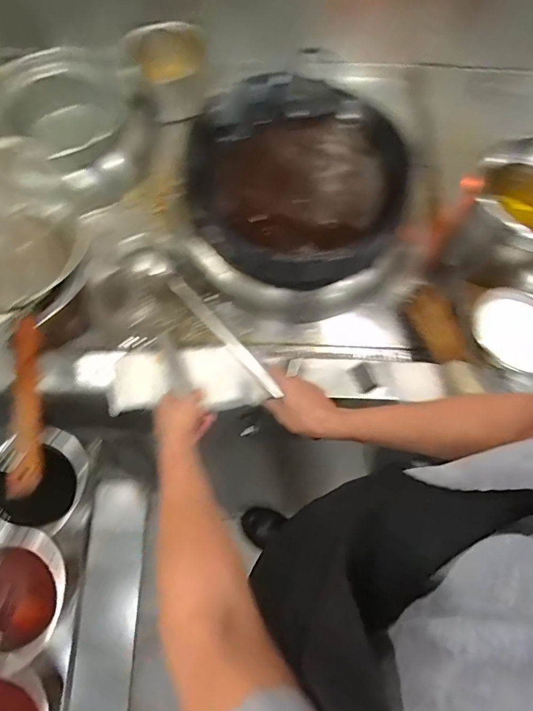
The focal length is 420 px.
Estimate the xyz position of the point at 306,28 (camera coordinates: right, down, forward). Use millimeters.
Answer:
(100, -849, 1079)

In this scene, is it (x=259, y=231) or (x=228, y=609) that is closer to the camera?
(x=228, y=609)

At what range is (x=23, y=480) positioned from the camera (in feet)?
1.747

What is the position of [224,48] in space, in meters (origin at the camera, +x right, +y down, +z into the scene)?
(-0.138, -0.998, 1.333)

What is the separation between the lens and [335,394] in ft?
2.651

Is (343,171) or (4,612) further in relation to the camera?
(343,171)

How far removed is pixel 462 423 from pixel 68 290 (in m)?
0.673

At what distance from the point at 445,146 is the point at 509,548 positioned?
1.214m

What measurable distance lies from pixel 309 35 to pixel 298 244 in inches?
27.17

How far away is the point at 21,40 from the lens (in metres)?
1.649

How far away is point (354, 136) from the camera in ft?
2.875

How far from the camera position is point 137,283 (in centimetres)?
81.9

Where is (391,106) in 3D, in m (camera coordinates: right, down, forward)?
(0.320, -0.644, 1.092)

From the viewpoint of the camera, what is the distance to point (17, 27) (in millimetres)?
1602

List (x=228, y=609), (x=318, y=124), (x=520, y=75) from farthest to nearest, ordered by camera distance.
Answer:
(x=520, y=75) > (x=318, y=124) > (x=228, y=609)

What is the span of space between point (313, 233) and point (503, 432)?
1.650 feet

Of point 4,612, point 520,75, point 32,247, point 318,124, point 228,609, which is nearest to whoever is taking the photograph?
point 228,609

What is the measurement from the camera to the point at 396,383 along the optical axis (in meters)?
0.804

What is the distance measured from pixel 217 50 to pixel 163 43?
41.0 cm

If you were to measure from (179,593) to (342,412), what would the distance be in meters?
0.354

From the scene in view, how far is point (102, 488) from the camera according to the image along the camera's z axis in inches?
49.81

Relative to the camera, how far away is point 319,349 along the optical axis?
0.905 meters

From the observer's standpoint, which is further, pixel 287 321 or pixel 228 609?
pixel 287 321
